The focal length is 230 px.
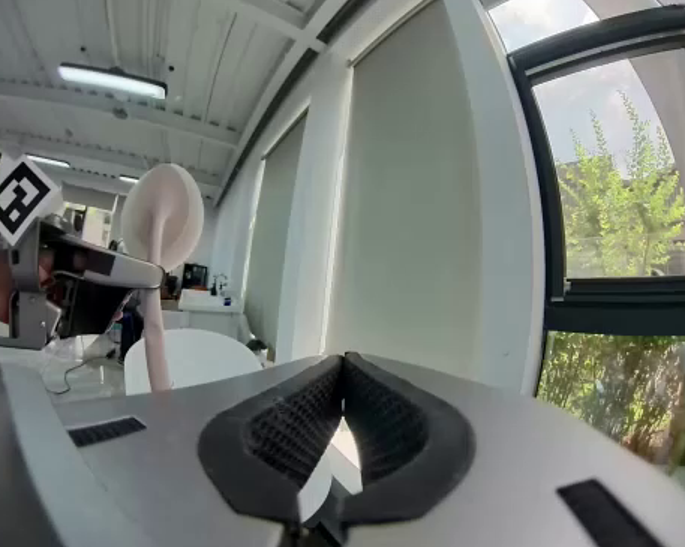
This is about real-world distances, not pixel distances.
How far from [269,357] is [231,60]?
283.3 centimetres

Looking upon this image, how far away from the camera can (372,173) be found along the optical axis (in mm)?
993

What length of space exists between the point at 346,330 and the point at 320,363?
3.214ft

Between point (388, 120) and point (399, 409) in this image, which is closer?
point (399, 409)

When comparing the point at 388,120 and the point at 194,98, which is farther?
the point at 194,98

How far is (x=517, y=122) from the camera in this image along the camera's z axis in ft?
1.128

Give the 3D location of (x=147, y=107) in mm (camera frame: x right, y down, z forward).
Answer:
(-2563, -2065, 1889)

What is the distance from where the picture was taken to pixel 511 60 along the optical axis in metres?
0.462

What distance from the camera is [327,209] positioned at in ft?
3.935

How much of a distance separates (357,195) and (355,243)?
0.803ft

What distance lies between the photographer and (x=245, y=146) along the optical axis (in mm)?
2640

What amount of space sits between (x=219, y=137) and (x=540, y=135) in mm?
3369

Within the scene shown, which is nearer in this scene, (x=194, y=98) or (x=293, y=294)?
(x=293, y=294)

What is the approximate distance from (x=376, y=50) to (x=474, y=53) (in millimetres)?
1035

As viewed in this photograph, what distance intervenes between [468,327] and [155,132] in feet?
13.708

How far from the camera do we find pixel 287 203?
1903 millimetres

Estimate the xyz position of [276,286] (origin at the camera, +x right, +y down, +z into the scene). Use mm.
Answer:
(-564, 123, 1908)

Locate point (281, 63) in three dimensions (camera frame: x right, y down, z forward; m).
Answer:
(-0.534, -1.781, 1.413)

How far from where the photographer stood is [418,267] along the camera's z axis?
765mm

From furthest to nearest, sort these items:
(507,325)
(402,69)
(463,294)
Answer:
(402,69) > (463,294) > (507,325)

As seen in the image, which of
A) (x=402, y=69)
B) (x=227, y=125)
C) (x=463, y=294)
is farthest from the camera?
(x=227, y=125)

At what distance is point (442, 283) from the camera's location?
69.0 cm

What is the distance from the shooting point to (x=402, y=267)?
0.825m
